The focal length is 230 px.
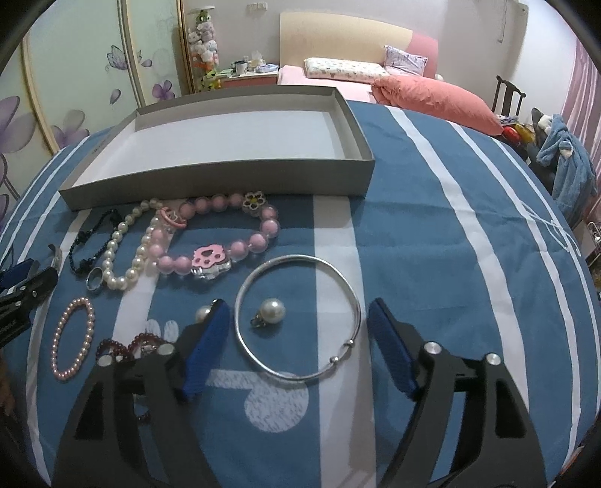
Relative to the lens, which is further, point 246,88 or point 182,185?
point 246,88

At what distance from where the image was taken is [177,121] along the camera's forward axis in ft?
0.92

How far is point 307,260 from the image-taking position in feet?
0.47

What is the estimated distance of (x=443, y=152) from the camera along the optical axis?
0.24 meters

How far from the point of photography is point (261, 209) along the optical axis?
6.26 inches

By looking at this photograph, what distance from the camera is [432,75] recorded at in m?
1.50

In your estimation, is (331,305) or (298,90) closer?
(331,305)

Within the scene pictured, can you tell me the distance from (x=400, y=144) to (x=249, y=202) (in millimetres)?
198

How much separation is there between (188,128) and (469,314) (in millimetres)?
363

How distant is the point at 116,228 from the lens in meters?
0.15

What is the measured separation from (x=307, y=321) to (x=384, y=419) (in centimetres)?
7.0

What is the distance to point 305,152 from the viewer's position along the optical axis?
21.3cm

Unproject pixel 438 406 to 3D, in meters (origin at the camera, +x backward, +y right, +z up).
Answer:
(-0.044, 0.039, -0.045)

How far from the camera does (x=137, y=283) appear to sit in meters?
0.13

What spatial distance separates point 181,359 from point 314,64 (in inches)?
76.32

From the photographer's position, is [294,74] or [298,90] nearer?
[298,90]

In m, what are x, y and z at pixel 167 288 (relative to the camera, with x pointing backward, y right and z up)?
(-0.128, -0.084, -0.028)

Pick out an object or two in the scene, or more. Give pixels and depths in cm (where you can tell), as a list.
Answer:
- thin silver bangle (299, 319)
- pearl earring (271, 312): 11.4 cm
- pink bead bracelet (225, 237)
- grey box (225, 176): 15.7 cm
